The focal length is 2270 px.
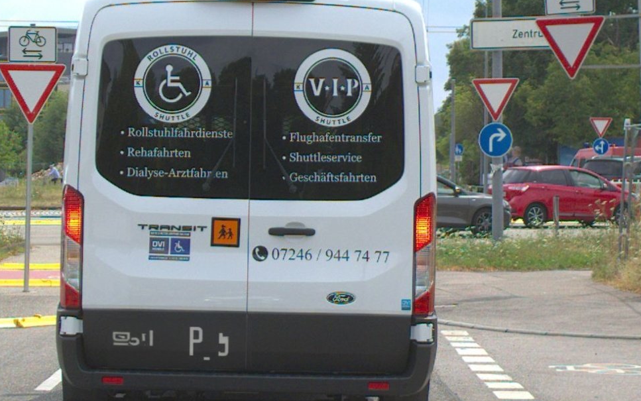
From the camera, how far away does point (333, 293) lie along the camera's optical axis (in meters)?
11.2

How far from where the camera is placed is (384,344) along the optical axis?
440 inches

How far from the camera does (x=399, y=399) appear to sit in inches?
438

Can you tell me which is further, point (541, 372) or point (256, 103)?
point (541, 372)

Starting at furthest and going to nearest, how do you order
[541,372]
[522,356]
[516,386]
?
[522,356]
[541,372]
[516,386]

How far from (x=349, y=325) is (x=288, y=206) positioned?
2.17ft

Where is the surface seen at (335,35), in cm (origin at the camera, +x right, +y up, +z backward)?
(7, 82, -1130)

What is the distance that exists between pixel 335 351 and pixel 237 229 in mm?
763

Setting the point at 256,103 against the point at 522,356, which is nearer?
the point at 256,103

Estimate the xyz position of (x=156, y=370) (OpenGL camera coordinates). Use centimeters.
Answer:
(-81, -84, -1120)

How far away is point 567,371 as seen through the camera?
18.4m

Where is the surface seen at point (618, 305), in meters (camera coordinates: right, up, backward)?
(3.17, -1.12, -24.21)

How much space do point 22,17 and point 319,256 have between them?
55.0 ft

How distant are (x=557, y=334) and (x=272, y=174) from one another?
11.2m

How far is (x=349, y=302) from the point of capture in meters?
11.2

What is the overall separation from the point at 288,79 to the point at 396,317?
128cm

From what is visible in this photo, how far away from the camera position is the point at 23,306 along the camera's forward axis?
24826 millimetres

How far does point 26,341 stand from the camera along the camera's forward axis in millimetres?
20184

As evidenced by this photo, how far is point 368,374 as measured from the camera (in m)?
11.1

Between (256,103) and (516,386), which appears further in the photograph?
(516,386)

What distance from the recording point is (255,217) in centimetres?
1122

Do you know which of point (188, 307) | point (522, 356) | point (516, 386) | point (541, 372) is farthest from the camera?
point (522, 356)

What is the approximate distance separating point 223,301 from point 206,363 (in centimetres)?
32
